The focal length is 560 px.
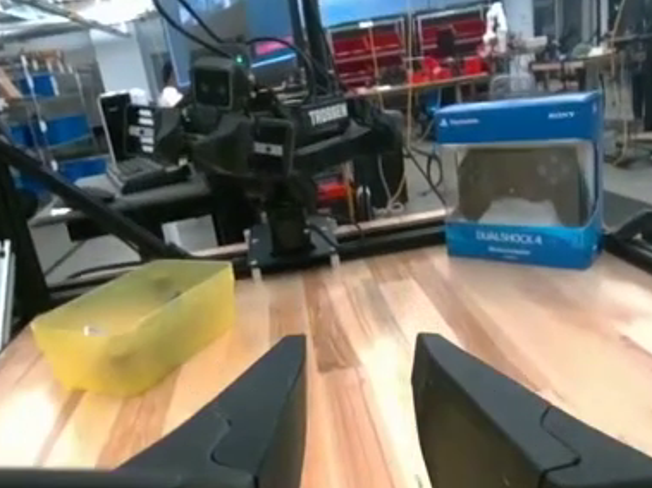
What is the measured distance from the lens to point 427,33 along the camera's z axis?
4.82 m

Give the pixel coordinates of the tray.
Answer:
(133, 323)

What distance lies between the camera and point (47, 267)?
82.4 cm

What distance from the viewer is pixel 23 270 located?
711mm

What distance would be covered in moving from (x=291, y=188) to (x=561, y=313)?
36.2 cm

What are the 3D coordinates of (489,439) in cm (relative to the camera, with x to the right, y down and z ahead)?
(2.0, 2.4, 6.9)

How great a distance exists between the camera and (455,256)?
0.71 metres

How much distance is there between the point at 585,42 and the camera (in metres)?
4.75

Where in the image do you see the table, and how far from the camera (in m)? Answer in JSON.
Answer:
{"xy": [363, 401], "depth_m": 0.428}

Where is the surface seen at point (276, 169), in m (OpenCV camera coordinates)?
(-0.054, -0.079, 0.596)

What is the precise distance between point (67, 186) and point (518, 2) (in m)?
5.00

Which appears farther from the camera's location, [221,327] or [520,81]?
[520,81]

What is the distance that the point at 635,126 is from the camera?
15.310 ft

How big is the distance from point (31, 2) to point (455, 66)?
3.52 m

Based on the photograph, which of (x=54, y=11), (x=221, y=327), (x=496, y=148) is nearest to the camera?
(x=221, y=327)

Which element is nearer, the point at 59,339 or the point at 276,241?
the point at 59,339

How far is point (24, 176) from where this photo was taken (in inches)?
28.47

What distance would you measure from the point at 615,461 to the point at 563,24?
5442 mm

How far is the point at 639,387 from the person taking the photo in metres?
0.39
